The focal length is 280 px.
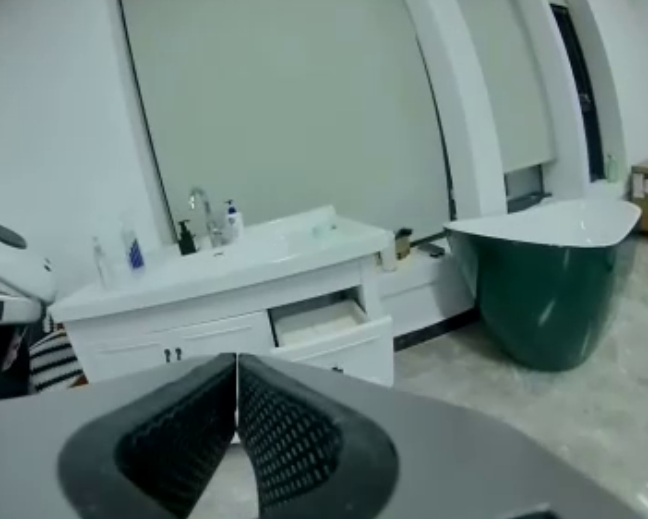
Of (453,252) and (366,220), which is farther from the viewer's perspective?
(366,220)

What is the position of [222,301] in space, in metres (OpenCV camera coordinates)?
(-0.276, 0.124, 0.740)

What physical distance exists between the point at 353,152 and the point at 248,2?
3.165 ft

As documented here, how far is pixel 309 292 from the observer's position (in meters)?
0.799

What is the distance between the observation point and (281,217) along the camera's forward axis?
137.3 centimetres

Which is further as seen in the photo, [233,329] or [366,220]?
[366,220]

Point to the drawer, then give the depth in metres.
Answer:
[336,333], 0.659 metres

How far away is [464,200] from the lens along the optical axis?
1.547 metres

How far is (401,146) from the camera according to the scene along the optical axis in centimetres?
144.7

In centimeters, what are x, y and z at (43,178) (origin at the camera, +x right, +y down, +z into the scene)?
(-127.9, -34.6, 82.8)

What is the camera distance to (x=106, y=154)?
89.7 centimetres

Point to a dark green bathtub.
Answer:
(562, 279)

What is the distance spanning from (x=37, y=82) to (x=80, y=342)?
1.264m

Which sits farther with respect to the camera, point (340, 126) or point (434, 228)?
point (434, 228)

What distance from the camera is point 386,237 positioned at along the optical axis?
30.41 inches

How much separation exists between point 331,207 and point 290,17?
1.012 metres

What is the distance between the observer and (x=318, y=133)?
1.311 metres

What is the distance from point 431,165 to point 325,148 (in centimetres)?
61.7

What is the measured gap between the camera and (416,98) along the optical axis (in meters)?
1.401
